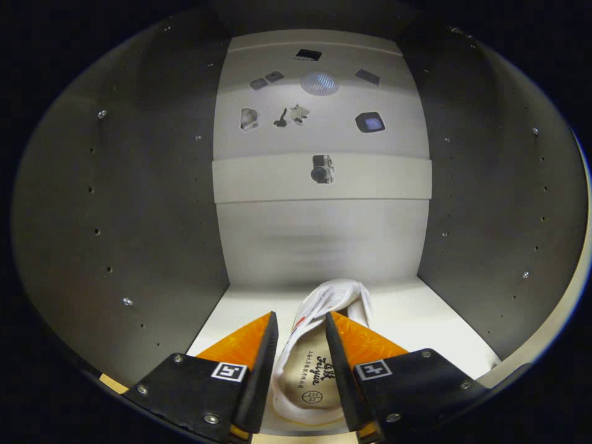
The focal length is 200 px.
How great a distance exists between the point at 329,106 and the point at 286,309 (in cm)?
33.6

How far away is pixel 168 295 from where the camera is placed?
0.155 m

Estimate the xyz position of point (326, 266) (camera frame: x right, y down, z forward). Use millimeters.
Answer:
(46, 77, 299)

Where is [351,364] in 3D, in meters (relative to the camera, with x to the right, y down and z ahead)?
(0.026, 0.078, 0.071)

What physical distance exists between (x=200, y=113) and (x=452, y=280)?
431mm

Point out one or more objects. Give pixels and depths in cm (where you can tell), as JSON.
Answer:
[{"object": "white shoe", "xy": [338, 295]}, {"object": "pale crossboard", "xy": [272, 179], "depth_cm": 27.3}, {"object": "back wall", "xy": [322, 240], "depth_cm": 29.0}]

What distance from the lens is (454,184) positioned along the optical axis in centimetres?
20.6

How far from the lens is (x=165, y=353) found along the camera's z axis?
0.119 meters

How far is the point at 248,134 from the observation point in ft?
0.855

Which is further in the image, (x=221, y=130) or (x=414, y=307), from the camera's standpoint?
(x=221, y=130)

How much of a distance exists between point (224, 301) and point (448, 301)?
12.94 inches

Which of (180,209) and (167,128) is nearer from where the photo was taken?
(167,128)

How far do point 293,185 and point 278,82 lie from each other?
19.7cm

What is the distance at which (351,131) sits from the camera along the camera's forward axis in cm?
25.5

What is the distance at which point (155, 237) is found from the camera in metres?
0.150

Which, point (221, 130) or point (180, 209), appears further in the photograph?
point (221, 130)

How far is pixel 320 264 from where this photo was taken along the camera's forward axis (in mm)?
299

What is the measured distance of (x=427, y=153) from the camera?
0.253 m
